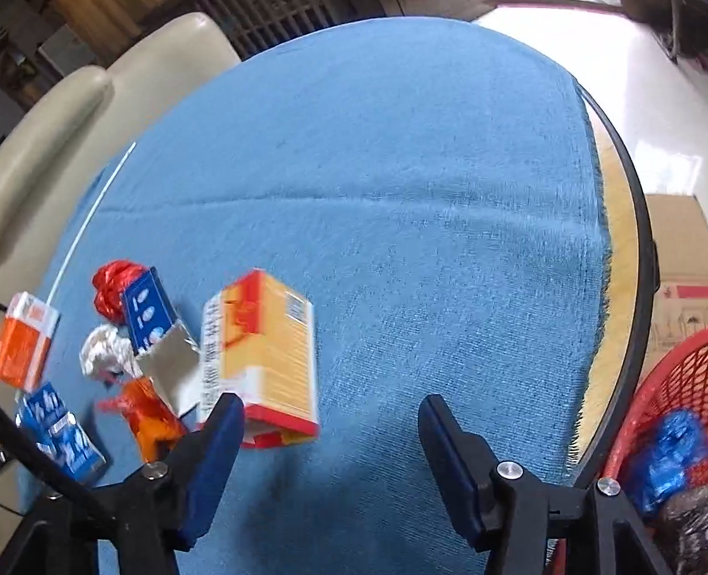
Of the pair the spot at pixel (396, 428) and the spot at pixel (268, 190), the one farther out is the spot at pixel (268, 190).
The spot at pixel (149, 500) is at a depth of 5.8 cm.
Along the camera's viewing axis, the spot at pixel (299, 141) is 33.4 cm out.
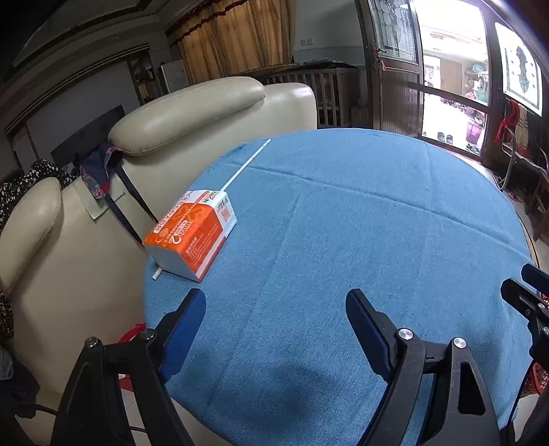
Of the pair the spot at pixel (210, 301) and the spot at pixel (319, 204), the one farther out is the spot at pixel (319, 204).
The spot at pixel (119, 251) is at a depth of 43.7 cm.
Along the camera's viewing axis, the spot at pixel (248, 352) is 20.4 cm out.
